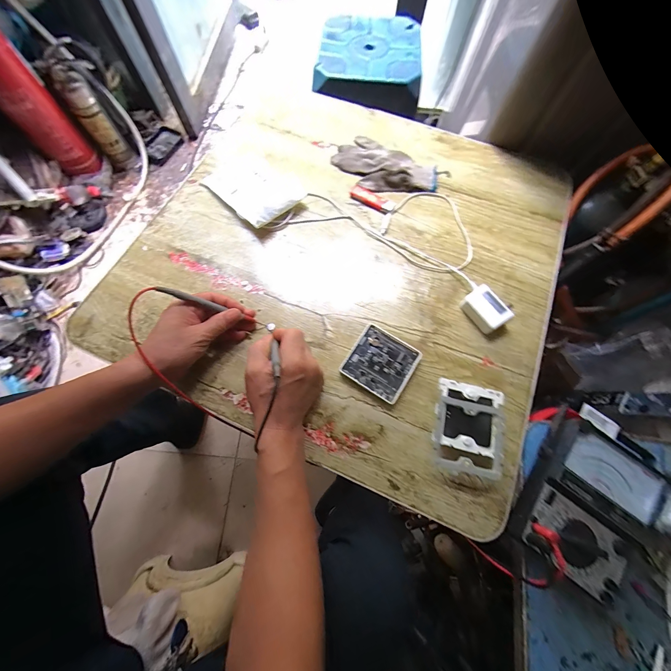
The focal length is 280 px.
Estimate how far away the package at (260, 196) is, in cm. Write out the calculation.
Opposite edges: (224, 161), (284, 214)
True span ≈ 14.4 cm
Span in pixels = √((284 − 224)² + (214 − 161)²) = 80 px
Distance = focal length × true span / span in pixels = 280 × 14.4 / 80 = 50.4 cm
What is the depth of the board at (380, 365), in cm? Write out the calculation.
Opposite edges: (353, 346), (409, 381)
True span ≈ 9.3 cm
Span in pixels = √((409 − 353)² + (381 − 346)²) = 66 px
Distance = focal length × true span / span in pixels = 280 × 9.3 / 66 = 39.5 cm
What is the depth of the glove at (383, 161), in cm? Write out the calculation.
Opposite edges: (336, 149), (435, 190)
True span ≈ 19.9 cm
Span in pixels = √((435 − 336)² + (190 − 149)²) = 107 px
Distance = focal length × true span / span in pixels = 280 × 19.9 / 107 = 52.1 cm
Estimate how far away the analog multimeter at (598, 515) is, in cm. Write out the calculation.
Opposite edges: (537, 454), (670, 554)
True span ≈ 19.7 cm
Span in pixels = √((670 − 537)² + (554 − 454)²) = 166 px
Distance = focal length × true span / span in pixels = 280 × 19.7 / 166 = 33.2 cm
